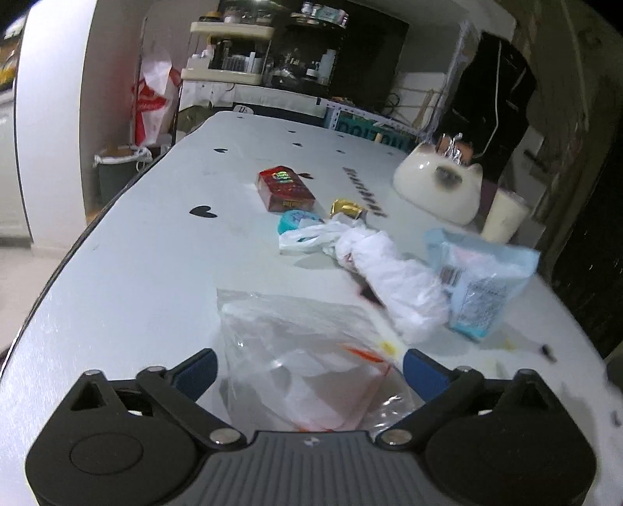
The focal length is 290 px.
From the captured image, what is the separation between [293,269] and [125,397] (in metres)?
0.184

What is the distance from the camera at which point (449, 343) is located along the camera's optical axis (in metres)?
0.226

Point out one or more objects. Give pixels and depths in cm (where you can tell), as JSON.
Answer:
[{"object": "clear plastic bag", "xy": [304, 350]}, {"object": "crumpled white bag", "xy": [385, 268], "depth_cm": 21.4}, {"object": "gold wrapper", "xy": [346, 208], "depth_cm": 32.4}, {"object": "light blue packet", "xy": [481, 288], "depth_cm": 21.5}, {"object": "red-and-white bag", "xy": [150, 104], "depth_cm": 94.0}, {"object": "teal lid", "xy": [295, 219], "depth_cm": 28.6}]

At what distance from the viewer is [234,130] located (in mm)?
619

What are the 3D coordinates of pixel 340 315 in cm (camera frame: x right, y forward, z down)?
(2.2, 22.0, 2.3)

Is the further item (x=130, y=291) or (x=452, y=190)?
(x=452, y=190)

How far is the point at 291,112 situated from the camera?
974mm

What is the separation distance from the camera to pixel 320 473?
0.049 meters

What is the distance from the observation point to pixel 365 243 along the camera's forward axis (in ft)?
0.746

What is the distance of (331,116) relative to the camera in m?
0.963

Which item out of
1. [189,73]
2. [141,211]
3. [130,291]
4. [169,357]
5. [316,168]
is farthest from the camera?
[189,73]

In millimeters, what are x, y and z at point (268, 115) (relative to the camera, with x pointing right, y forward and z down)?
(-166, 974, -654)

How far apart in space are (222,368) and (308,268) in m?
0.126

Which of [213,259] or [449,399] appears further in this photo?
[213,259]

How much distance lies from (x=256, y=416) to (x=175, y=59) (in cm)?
146.4

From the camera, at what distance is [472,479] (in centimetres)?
4.1

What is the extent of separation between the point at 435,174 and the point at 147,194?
1.454 feet

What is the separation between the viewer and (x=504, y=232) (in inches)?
17.51
